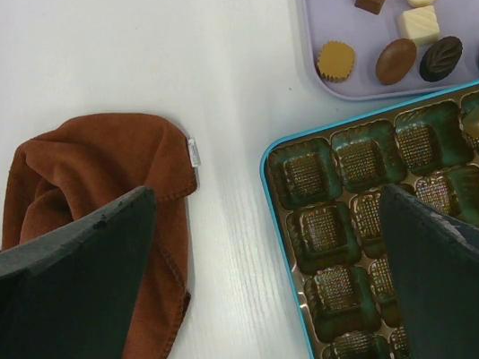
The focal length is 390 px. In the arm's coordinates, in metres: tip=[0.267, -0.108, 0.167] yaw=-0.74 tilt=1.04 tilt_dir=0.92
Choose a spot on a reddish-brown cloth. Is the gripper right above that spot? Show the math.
Reddish-brown cloth: at (107, 153)
Going straight down, the gripper lands at: (294, 198)
Error right in the picture ≈ -0.154 m
Error up in the picture ≈ 0.038 m
Picture right, in the arm's axes = (cos(yaw), sin(yaw)) = (cos(-0.74), sin(-0.74)) = (0.738, -0.674)
Picture up, in the arm's axes = (-sin(yaw), cos(yaw)) = (0.674, 0.738)
Move = error right · picture right + error up · picture up = -0.154 · (0.738, -0.674) + 0.038 · (0.674, 0.738) = (-0.088, 0.132) m
Target = tip + move = (0.267, -0.108) + (-0.088, 0.132) = (0.179, 0.024) m
Length of the move = √((-0.088)² + 0.132²) = 0.159 m
Lined up (within 0.02 m)? 0.159 ≥ 0.02, so no
